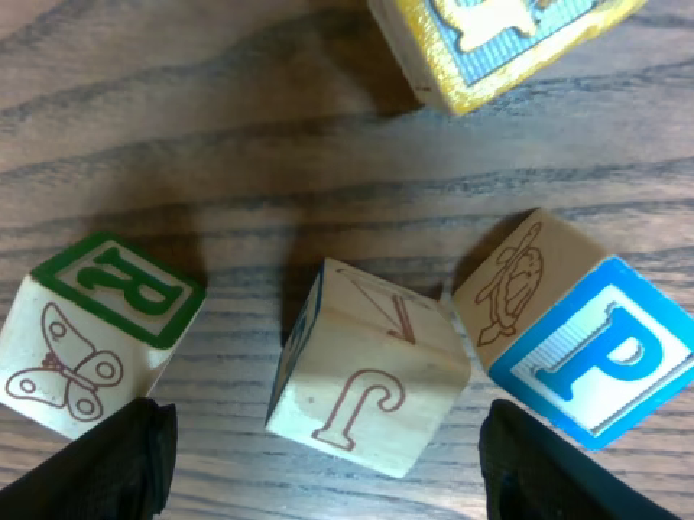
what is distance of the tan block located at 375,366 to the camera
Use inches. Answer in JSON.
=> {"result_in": 3}
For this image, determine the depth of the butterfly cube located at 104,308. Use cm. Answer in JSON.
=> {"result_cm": 9}
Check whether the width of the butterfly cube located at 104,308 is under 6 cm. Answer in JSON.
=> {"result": true}
